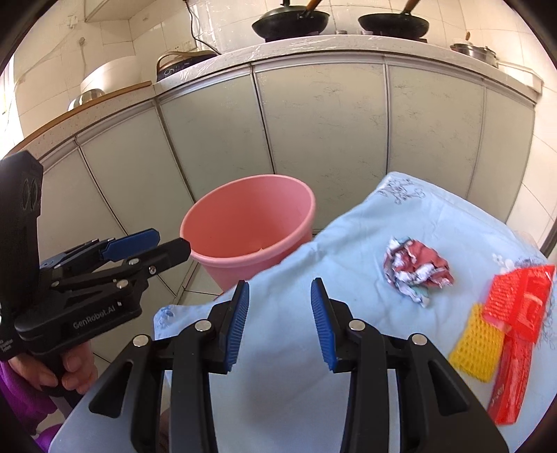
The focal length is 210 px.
<question>distance from the surface at (424, 175) to the surface at (131, 229)? Use a full sentence.</question>
<answer>Measured point to point, the surface at (424, 175) and the surface at (131, 229) are 100.5 centimetres apart.</answer>
<question>Does the gap between the lens and the surface at (271, 210) exceed 80 centimetres?</question>
<answer>no</answer>
<question>please estimate depth for the surface at (377, 194)
Use a full sentence.</question>
<answer>The estimated depth of the surface at (377, 194) from the camera is 29.7 centimetres.</answer>
